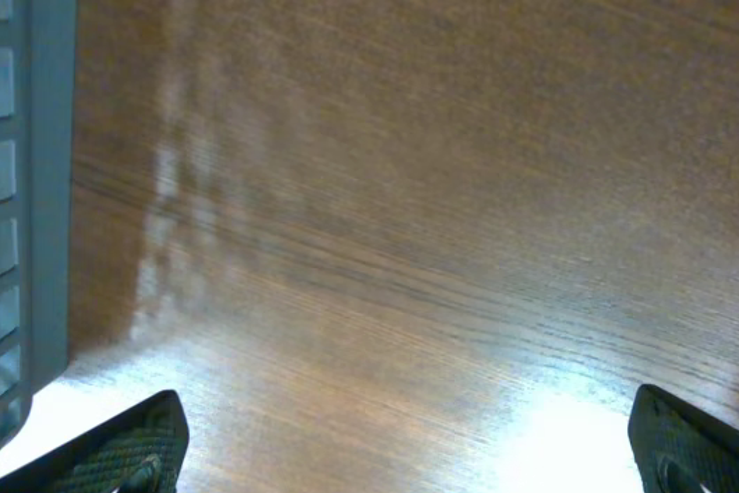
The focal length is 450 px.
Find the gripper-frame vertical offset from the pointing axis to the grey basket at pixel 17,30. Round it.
up: 7 cm

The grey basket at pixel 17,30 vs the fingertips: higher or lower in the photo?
higher

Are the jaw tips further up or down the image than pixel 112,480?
up

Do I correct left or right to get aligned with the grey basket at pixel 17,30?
left

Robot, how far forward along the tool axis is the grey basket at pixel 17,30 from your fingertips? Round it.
12 cm

